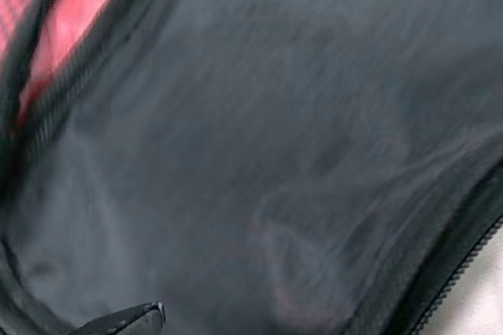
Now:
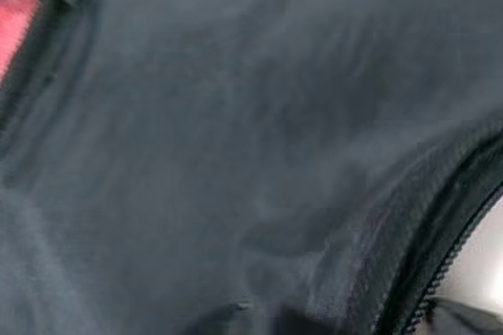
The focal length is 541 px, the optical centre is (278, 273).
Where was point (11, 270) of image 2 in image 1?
[75, 197]
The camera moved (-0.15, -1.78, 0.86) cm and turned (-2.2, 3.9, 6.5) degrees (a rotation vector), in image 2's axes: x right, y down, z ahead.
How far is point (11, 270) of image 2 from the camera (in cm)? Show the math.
Same point in image 1: (75, 197)
Lens distortion: small
Corrected for the turn = (75, 197) rotated by (2.2, -3.9, -6.5) degrees = (22, 200)
Shift in y = 200 − 270 = -70 px
Pixels from centre = 200 − 273 = -73 px
Depth = (focal length × move down − pixels from centre × move ahead) ÷ shift = (541 × (-1.78) − (-73) × 0.86) ÷ (-70) = (-962.98 − (-62.78)) ÷ (-70) = -900.2 ÷ (-70) = 12.9 cm
